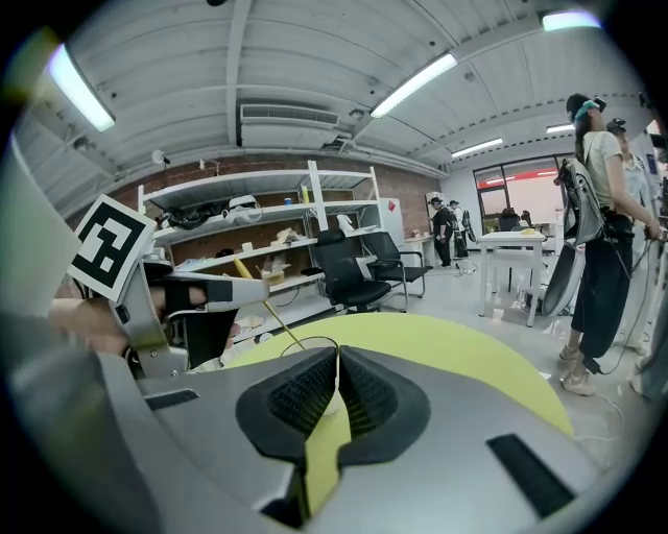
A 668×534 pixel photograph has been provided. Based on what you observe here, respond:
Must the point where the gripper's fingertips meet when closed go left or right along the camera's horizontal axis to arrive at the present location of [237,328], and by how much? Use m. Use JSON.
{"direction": "left", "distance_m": 0.117}

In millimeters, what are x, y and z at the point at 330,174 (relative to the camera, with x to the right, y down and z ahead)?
(-102, -1306, 2014)

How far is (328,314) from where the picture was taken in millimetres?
2143

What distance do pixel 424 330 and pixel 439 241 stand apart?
142.54 inches

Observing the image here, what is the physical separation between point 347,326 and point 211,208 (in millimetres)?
1840

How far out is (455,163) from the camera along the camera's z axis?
412.6cm

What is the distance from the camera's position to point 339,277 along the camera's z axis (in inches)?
71.57

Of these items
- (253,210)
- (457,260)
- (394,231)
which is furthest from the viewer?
(457,260)

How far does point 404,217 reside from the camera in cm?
382.7

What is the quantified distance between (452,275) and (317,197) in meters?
2.864

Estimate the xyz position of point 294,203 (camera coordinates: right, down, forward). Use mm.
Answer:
(-686, -1038, 2391)

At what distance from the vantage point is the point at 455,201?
3945 mm

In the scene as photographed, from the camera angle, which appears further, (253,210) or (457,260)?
(457,260)

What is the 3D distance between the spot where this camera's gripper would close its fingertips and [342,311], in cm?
216.5

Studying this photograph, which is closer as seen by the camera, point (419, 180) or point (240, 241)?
point (240, 241)

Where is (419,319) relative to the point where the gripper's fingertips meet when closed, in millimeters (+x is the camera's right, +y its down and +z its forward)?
(241, 94, 311)

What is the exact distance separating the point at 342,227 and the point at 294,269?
100.8 cm

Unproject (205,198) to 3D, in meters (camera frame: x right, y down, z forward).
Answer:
(-1.777, -0.940, 1.661)

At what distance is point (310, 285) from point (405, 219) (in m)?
2.966

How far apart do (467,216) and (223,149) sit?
5.818 m

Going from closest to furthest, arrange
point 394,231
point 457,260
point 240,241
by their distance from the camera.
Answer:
point 240,241 → point 394,231 → point 457,260

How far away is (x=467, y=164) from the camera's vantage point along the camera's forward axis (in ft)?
12.732

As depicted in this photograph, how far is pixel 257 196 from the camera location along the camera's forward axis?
6.900 feet

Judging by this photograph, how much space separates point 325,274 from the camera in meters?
1.779

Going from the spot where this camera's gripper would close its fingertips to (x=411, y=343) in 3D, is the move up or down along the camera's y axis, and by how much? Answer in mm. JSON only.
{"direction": "down", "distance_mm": 123}

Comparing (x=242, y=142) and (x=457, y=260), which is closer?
(x=242, y=142)

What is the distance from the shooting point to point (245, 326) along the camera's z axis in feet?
5.515
